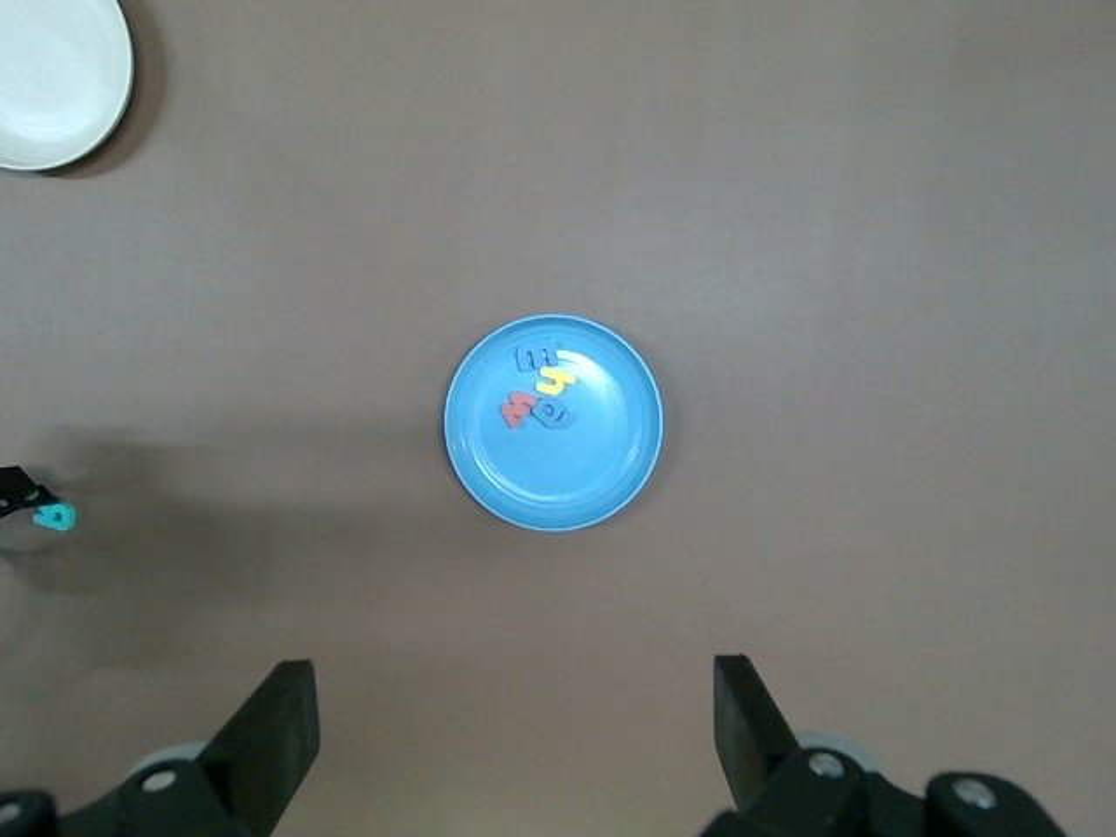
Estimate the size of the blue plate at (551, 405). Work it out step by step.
Actual size ≈ 19.6 cm
Edges: (445, 423), (661, 423)
Apparent size = 661 - 445 = 216 px
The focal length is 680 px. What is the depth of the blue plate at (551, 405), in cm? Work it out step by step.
Distance = focal length * actual size / apparent size = 680 * 19.6 / 216 = 61.7 cm
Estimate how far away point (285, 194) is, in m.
0.615
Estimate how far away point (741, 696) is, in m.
0.128
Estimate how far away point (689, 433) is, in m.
0.631
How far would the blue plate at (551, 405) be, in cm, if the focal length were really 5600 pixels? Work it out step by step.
Distance = focal length * actual size / apparent size = 5600 * 19.6 / 216 = 508.1 cm
